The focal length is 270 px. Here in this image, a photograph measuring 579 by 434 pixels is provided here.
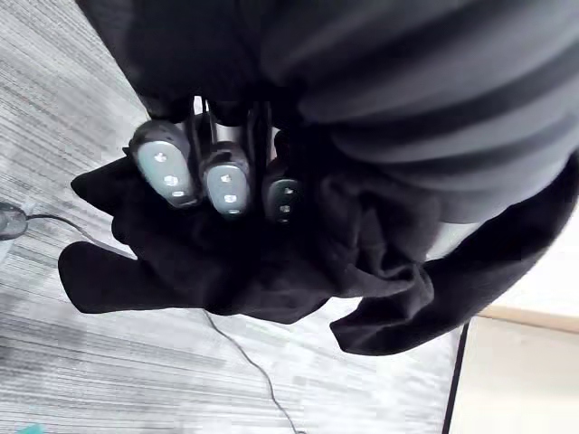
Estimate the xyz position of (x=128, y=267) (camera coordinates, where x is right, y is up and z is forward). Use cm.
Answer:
(-7.4, -1.8, 12.0)

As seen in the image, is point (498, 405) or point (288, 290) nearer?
point (288, 290)

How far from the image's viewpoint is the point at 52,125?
20.74 inches

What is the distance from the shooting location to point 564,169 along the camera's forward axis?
0.08 metres

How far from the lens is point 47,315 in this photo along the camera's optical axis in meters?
0.54

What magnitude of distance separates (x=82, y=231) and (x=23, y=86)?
28.6 centimetres

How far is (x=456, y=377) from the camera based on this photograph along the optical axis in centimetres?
175.7

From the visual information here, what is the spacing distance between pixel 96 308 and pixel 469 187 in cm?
15.2

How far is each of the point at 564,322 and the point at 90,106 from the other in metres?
2.79

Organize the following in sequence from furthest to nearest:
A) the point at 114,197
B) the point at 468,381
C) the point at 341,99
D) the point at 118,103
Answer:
the point at 468,381 → the point at 118,103 → the point at 114,197 → the point at 341,99

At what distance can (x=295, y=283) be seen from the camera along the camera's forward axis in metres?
0.09

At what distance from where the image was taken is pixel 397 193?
68 millimetres

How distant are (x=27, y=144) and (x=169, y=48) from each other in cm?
65.4

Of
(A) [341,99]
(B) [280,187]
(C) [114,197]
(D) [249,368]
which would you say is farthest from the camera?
(D) [249,368]

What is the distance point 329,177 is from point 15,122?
2.280 feet

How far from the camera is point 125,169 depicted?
0.11m

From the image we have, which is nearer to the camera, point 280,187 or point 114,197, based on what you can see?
point 280,187

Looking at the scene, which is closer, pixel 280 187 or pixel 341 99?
pixel 341 99

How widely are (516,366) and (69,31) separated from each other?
2871 mm

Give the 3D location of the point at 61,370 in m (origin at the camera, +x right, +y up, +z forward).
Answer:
(-0.472, -0.290, 0.547)

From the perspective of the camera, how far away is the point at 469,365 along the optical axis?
1.88 m

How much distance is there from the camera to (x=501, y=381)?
1.97 meters

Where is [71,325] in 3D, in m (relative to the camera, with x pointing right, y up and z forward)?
(-0.461, -0.203, 0.558)
